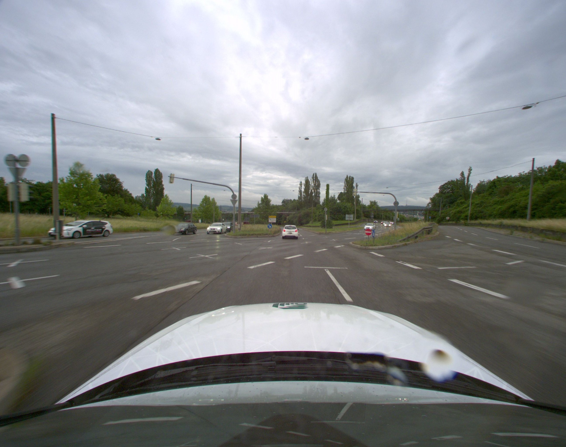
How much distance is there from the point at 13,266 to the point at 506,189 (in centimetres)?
8659

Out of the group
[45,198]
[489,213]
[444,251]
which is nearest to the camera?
[444,251]

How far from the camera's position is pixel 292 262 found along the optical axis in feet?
27.5

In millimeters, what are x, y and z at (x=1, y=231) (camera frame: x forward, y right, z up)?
(16323, -21997, -681)

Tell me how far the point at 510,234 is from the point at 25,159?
43.8 metres

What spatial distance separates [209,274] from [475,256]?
11.3 metres

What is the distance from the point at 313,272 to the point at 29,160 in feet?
46.8

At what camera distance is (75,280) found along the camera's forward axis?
17.6 feet

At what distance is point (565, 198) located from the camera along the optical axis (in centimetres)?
2985

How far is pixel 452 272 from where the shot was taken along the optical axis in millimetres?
6569

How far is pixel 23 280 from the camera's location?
5155 mm

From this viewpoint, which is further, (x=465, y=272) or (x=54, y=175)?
(x=54, y=175)

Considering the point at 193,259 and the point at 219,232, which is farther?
the point at 219,232

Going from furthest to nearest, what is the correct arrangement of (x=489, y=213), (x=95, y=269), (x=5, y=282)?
(x=489, y=213)
(x=95, y=269)
(x=5, y=282)

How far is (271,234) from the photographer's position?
25.8 meters

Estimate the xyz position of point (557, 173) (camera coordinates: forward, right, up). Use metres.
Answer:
(62.19, 79.32, 14.07)

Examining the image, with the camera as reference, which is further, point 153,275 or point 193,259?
point 193,259

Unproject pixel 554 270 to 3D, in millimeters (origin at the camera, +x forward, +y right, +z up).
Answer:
(6692, 8453, -1514)

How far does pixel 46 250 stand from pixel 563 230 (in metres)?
38.9

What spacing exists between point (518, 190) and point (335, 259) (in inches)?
3059

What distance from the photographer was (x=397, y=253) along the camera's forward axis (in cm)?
1142

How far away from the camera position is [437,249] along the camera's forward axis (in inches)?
470

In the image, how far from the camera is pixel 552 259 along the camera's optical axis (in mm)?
8866
